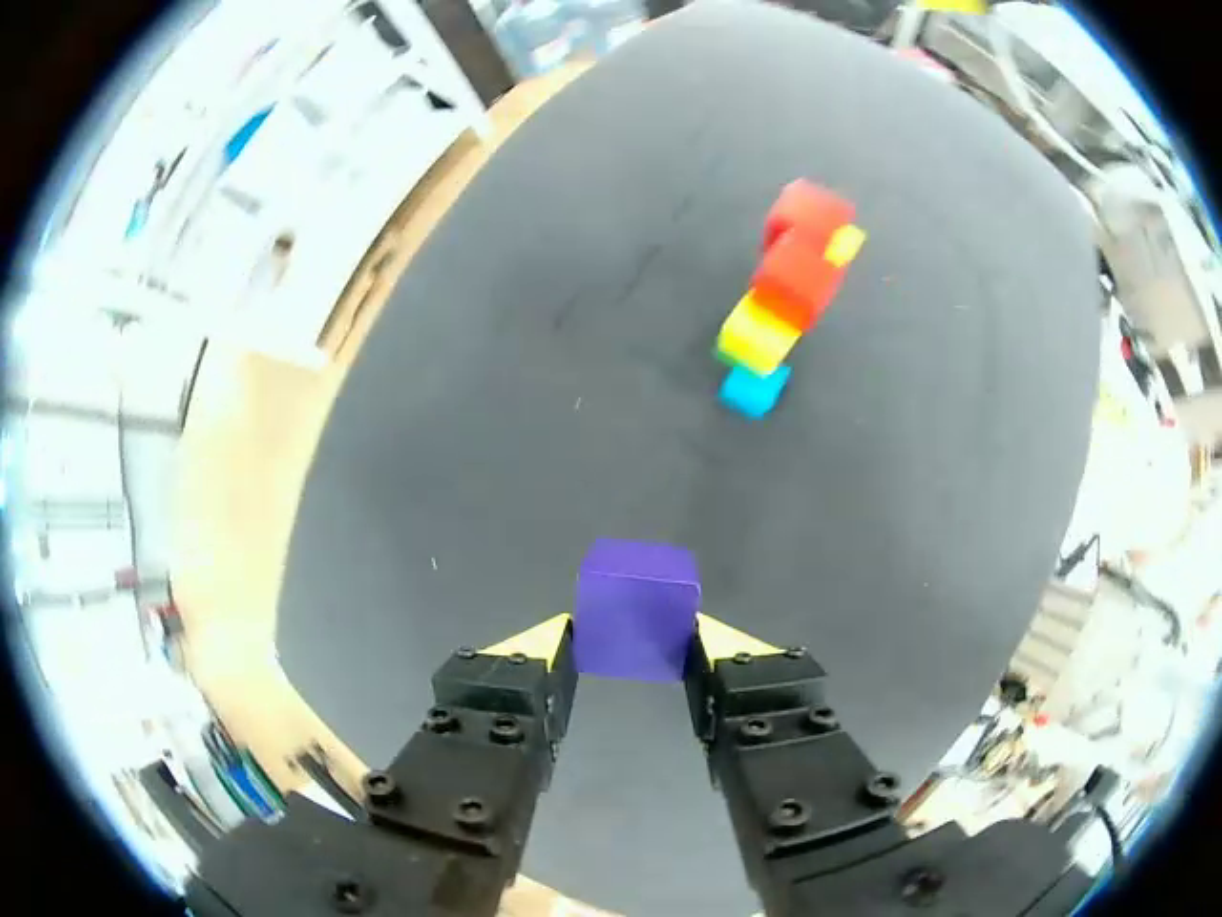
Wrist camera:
### After spinning the image a half circle, would the smooth red cube seen at (808, 209) lie right or left of centre?
left

### Suppose a robot drags the smooth red cube seen at (808, 209) a little to the right. Relative to the image, is that away from the centre or toward the centre?
away from the centre

### If the gripper always grabs whichever remaining object is closest to the camera, would it grab the purple cube seen at (638, 587) later than the yellow cube seen at (757, 339)?
no

### If the gripper always grabs whichever remaining object is closest to the camera, would it grab the yellow cube seen at (757, 339) earlier than the purple cube seen at (638, 587)?
no

### Using screen coordinates where y increases downward, is the dy needed to move a cursor from the smooth red cube seen at (808, 209) to the purple cube seen at (638, 587) positive or negative?
positive

